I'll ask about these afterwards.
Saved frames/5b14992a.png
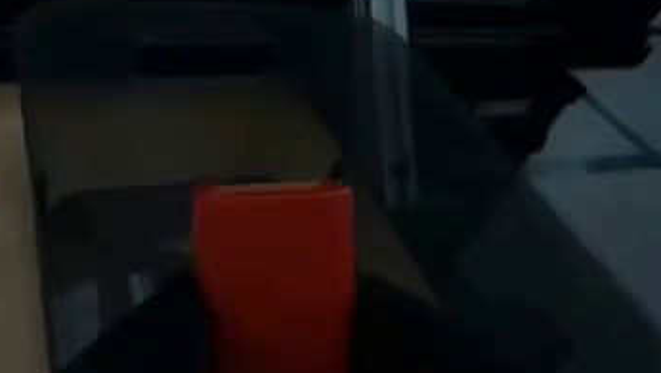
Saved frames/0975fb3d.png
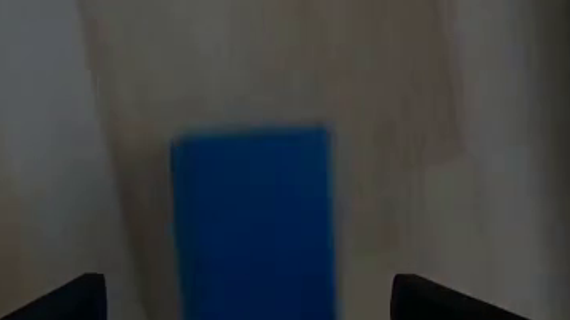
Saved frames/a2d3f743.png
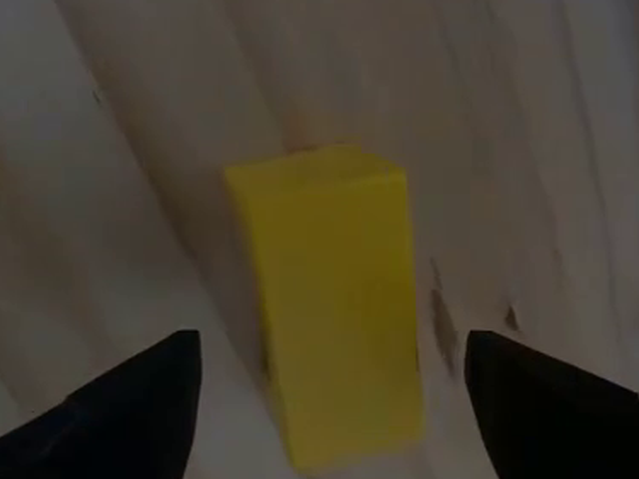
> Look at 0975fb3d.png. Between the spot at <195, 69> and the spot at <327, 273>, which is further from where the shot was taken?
The spot at <195, 69>
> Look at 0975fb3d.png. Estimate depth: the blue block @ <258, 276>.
91 mm
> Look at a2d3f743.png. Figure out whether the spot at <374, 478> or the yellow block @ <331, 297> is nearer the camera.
The yellow block @ <331, 297>
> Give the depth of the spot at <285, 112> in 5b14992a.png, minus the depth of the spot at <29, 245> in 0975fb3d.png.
150 mm
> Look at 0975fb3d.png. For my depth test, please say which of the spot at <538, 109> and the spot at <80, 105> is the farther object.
The spot at <538, 109>
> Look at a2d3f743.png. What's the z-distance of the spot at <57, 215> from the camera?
105 mm
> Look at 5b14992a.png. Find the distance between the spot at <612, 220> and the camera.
1841 mm
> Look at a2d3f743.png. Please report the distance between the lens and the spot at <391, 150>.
119 mm
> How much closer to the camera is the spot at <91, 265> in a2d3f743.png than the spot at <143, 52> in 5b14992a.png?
116 mm
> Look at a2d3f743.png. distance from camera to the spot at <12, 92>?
96 mm
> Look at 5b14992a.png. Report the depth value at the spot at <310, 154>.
257 mm
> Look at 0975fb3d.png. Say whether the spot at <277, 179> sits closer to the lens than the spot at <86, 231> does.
Yes
